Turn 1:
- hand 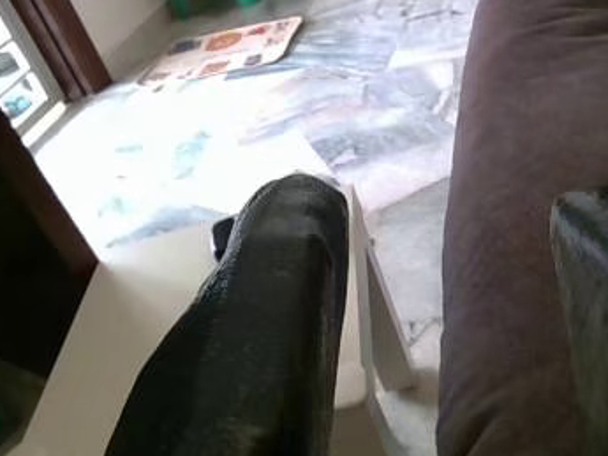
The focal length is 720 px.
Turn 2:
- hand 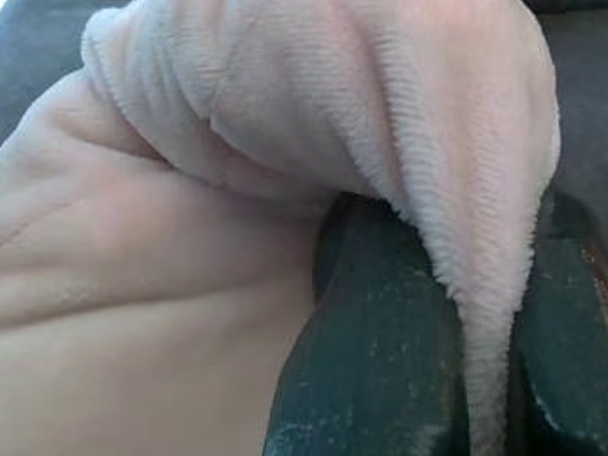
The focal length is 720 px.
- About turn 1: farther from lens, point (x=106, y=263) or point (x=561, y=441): point (x=106, y=263)
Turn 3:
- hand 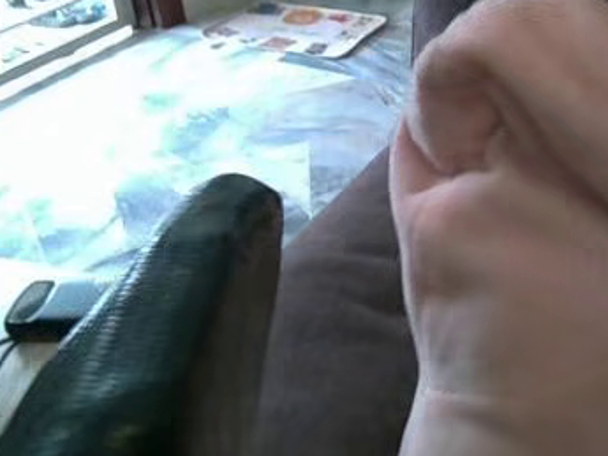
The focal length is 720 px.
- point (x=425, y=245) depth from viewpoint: 8.0 inches
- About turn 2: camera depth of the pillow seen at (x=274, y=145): 3.5 inches
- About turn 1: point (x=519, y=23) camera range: 24.1 inches
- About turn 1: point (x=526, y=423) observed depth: 11.6 inches
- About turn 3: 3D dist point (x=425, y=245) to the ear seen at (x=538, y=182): 1.5 inches
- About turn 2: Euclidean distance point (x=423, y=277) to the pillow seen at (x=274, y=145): 1.2 inches
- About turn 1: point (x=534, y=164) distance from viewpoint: 16.4 inches
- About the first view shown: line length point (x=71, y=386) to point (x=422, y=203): 31.3 inches
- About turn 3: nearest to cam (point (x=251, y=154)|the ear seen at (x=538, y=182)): the ear seen at (x=538, y=182)
